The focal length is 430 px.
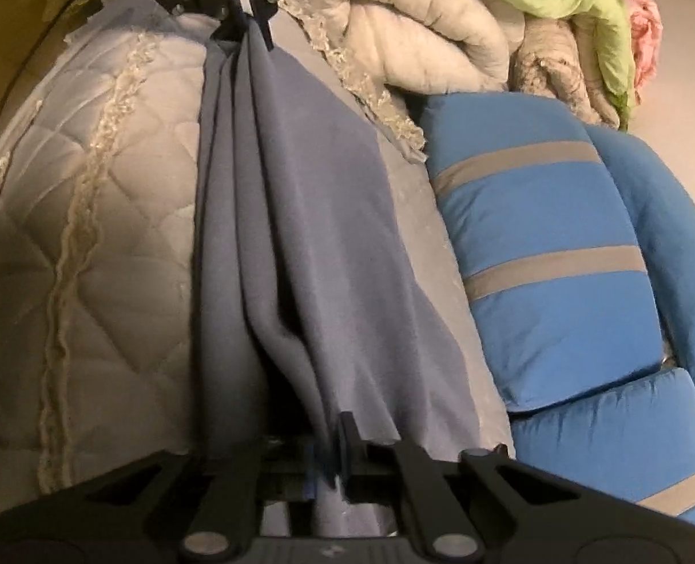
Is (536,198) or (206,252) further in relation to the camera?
(536,198)

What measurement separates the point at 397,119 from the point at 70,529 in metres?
0.715

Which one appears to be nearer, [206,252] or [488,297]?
[206,252]

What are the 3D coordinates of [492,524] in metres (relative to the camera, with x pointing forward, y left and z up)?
(0.065, -0.027, -0.043)

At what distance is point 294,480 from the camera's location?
0.089 meters

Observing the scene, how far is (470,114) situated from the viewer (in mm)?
720

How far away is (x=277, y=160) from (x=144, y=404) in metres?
0.114

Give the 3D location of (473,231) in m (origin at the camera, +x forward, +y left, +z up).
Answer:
(0.663, -0.203, 0.083)

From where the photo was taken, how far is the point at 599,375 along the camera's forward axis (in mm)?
541

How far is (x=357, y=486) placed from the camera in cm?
8.9

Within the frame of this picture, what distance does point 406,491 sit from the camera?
0.236ft

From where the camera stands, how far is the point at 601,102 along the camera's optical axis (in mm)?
844

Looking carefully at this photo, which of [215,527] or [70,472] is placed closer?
[215,527]

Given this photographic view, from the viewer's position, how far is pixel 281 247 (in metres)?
0.154

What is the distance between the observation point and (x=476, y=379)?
0.487 meters

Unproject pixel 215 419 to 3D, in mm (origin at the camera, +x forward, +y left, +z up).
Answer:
(126, 42, -43)

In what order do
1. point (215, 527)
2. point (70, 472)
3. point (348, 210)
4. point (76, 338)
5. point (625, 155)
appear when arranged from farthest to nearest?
point (625, 155), point (348, 210), point (76, 338), point (70, 472), point (215, 527)

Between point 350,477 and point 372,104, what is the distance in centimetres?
59.1

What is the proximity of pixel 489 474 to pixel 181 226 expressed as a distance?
14.5 cm

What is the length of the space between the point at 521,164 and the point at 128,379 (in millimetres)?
701

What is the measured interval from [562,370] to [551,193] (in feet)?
0.951

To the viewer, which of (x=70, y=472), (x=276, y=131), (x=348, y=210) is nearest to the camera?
(x=70, y=472)

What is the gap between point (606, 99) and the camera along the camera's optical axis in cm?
84.3
